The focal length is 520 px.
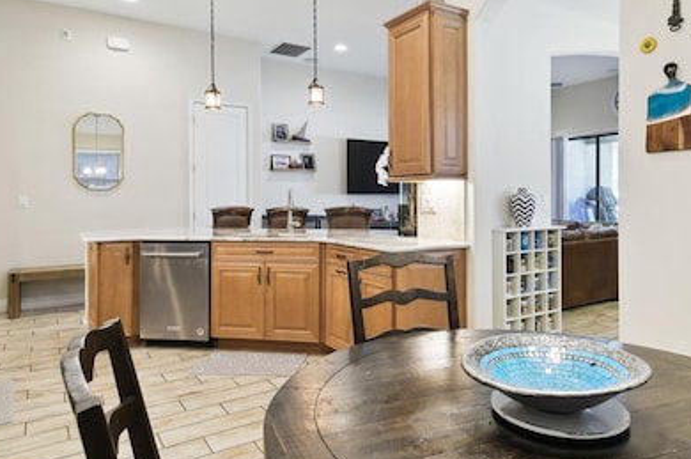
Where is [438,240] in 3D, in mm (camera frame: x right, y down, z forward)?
(709, 73, 3877)

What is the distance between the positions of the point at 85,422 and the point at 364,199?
8173 mm

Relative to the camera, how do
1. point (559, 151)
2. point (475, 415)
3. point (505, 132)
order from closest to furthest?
1. point (475, 415)
2. point (505, 132)
3. point (559, 151)

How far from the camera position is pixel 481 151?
3542mm

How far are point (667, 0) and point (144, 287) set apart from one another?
4.12 meters

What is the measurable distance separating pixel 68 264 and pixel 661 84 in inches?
235

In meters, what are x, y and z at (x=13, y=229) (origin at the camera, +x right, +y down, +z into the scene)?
(-3.53, -0.02, 5.80)

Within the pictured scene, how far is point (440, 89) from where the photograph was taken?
3490 mm

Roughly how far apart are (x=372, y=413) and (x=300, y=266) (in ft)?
10.2

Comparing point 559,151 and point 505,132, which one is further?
point 559,151

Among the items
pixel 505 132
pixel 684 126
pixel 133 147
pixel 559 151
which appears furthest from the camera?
pixel 559 151

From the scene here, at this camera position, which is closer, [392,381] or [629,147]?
[392,381]

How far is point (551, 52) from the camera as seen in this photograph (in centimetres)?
446

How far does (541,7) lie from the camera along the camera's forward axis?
14.4 ft

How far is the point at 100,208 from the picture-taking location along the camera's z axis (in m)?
6.25

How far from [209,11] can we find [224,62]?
3.08 feet

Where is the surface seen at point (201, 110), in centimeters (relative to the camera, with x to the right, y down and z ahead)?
(-184, -154, 677)

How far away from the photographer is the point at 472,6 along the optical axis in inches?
137

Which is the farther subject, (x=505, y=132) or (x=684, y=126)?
(x=505, y=132)

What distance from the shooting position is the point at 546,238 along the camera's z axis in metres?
4.15

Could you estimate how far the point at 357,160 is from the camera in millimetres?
8546

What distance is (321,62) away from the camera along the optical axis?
8.10 meters

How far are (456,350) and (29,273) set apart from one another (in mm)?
5398
